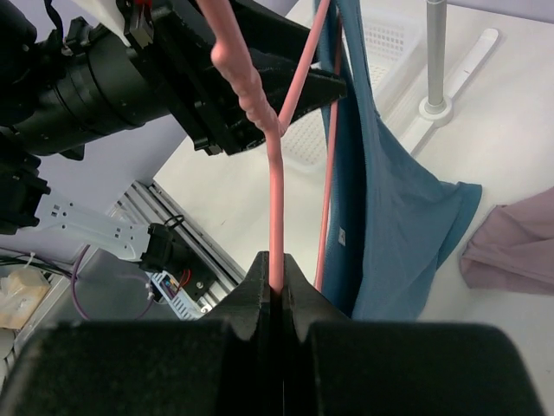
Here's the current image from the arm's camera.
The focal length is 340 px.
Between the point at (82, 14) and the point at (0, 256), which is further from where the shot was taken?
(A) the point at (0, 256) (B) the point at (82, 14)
A
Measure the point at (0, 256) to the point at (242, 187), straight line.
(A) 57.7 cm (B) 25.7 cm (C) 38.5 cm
A
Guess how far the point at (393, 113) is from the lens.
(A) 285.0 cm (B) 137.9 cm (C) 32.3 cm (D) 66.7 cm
D
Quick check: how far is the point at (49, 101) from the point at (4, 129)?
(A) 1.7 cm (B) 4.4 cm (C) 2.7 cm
B
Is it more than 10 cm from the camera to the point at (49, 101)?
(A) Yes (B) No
A
